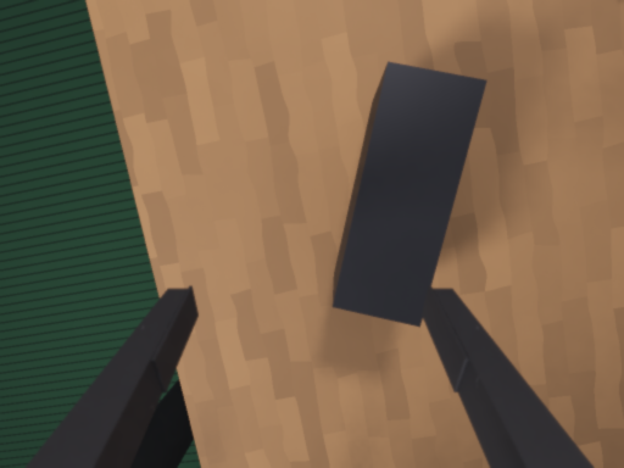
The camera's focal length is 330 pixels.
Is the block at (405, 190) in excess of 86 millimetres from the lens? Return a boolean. true
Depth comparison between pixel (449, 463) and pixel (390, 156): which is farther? I'd go with pixel (449, 463).
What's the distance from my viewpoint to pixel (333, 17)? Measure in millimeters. Looks like 200 millimetres.
